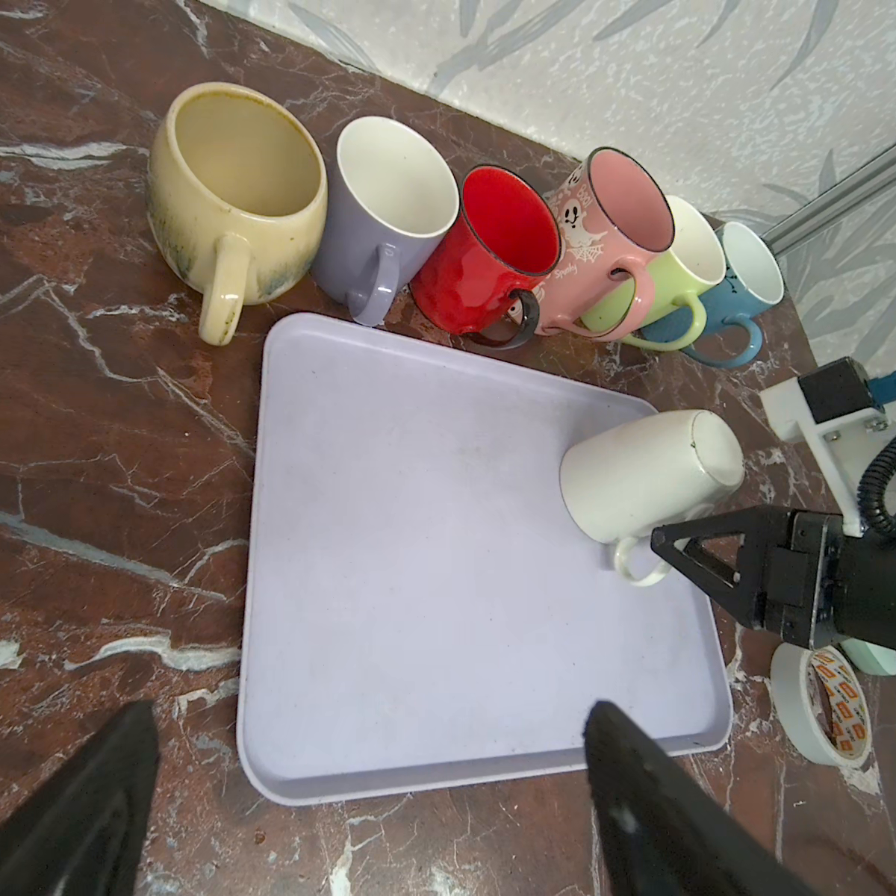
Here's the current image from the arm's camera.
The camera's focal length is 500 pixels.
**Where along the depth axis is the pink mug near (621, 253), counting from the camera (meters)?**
About 0.358 meters from the camera.

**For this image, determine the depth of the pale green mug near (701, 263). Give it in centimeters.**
About 44.1 centimeters from the camera.

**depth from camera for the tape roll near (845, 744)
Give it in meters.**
0.435 meters.

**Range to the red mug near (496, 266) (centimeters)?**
It's 33.8 centimeters away.

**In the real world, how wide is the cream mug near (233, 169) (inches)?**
Looks like 4.1 inches.

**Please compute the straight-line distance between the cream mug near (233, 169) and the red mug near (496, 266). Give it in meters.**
My estimate is 0.180 meters.

